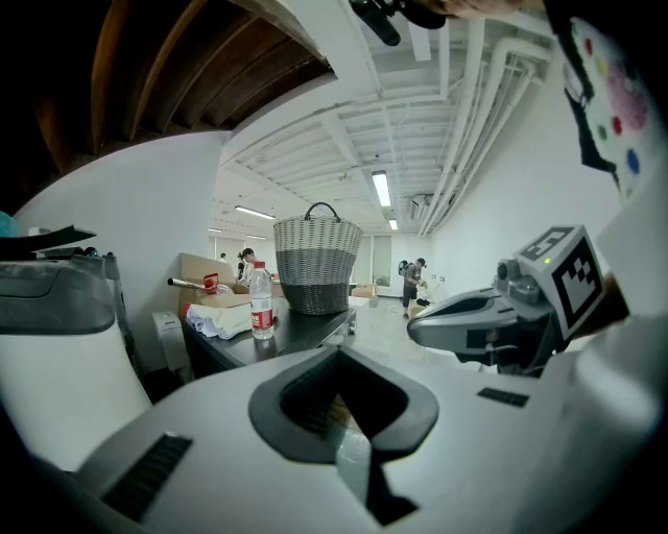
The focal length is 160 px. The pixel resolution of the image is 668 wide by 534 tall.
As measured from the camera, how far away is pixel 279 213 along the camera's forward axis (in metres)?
4.073

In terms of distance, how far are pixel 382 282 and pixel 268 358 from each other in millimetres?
4351

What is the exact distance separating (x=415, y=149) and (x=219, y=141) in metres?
2.310

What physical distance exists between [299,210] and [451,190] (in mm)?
3470

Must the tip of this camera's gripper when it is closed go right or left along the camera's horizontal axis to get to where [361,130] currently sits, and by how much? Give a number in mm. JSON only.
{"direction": "right", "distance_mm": 314}

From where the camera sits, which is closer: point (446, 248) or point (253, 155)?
point (253, 155)

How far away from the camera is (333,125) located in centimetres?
121.0

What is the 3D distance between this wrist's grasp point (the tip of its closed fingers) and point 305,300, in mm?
565

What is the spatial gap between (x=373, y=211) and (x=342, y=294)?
12.218 ft

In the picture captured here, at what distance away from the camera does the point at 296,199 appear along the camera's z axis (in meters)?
3.456

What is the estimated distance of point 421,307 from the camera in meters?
2.511

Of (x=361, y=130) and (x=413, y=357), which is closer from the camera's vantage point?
(x=361, y=130)

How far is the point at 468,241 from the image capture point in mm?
1931

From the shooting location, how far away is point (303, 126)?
1.408 metres

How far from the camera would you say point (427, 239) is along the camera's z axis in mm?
3976

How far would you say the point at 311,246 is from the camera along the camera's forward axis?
0.617 m

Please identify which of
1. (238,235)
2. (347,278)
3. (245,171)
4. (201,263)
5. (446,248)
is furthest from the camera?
(238,235)

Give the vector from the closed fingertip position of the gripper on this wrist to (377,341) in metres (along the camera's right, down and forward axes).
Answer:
(0.724, 1.185, 2.341)

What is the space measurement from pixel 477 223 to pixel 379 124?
1733 mm

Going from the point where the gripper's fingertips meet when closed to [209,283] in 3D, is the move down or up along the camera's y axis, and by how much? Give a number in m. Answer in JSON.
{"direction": "down", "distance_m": 0.046}

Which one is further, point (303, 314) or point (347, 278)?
point (347, 278)

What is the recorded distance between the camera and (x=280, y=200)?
3545 millimetres

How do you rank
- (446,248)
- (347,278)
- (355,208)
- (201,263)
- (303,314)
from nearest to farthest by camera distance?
(303,314) → (347,278) → (201,263) → (446,248) → (355,208)

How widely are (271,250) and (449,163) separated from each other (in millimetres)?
4388

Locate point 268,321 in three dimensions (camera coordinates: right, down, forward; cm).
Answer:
(-18.5, 15.4, 41.7)

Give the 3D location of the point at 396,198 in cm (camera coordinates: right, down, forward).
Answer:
(134.4, -150.2, 309.6)

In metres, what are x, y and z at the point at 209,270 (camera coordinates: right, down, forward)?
(-1.182, 0.024, 1.267)
